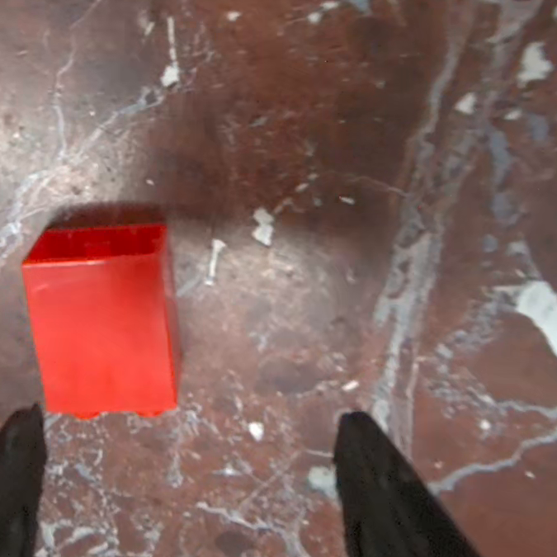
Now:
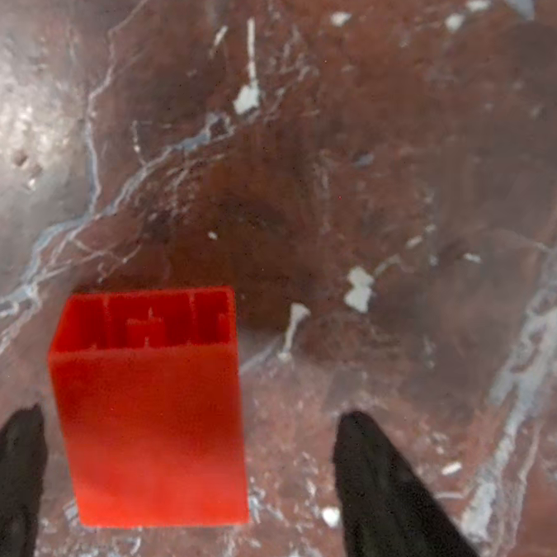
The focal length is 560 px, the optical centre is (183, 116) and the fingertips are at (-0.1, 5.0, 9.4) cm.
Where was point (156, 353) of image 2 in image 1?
[104, 262]
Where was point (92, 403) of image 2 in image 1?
[55, 306]
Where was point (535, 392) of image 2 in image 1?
[409, 316]
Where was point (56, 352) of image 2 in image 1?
[28, 262]
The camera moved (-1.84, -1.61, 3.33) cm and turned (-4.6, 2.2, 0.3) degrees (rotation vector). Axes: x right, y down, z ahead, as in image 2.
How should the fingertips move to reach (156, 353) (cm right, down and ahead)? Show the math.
In image 1: (104, 262)
Lens distortion: small
Without the rotation = (104, 262) rotated by (4.6, -2.2, -0.3) degrees = (84, 216)
Parallax in y = 216 − 353 = -137 px
Pixels from centre = 216 − 116 = 100 px
Depth = (focal length × move down − pixels from centre × move ahead) ÷ parallax = (560 × (-1.61) − 100 × 3.33) ÷ (-137) = (-901.6 − 333) ÷ (-137) = -1234.6 ÷ (-137) = 9.0 cm
Right of the camera ≈ -0.4 cm
Down from the camera ≈ 3.6 cm
Offset = (right, down, depth) − fingertips = (-0.4, 3.6, 9.0) − (-0.1, 5.0, 9.4) = (-0.3, -1.4, -0.4) cm
Would the fingertips close on that exact spot? maybe
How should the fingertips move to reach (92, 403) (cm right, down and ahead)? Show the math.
In image 1: (55, 306)
Lens distortion: small
Without the rotation = (55, 306) rotated by (4.6, -2.2, -0.3) degrees = (36, 259)
Parallax in y = 259 − 403 = -144 px
Pixels from centre = 259 − 116 = 143 px
Depth = (focal length × move down − pixels from centre × move ahead) ÷ parallax = (560 × (-1.61) − 143 × 3.33) ÷ (-144) = (-901.6 − 476.19) ÷ (-144) = -1377.79 ÷ (-144) = 9.6 cm
Right of the camera ≈ -1.5 cm
Down from the camera ≈ 4.6 cm
Offset = (right, down, depth) − fingertips = (-1.5, 4.6, 9.6) − (-0.1, 5.0, 9.4) = (-1.4, -0.4, 0.2) cm
Would the fingertips close on that exact spot? yes
